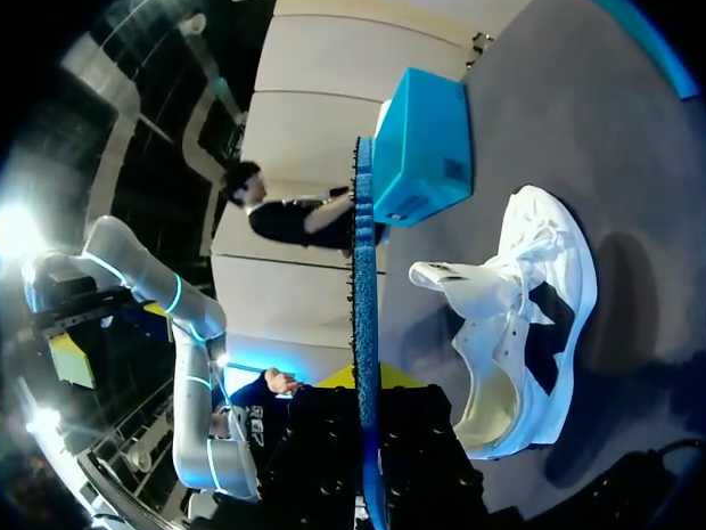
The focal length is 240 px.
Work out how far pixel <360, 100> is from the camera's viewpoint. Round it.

1.7 m

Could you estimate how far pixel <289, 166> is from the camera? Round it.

1.9 m

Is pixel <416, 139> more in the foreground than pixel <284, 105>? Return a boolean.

True

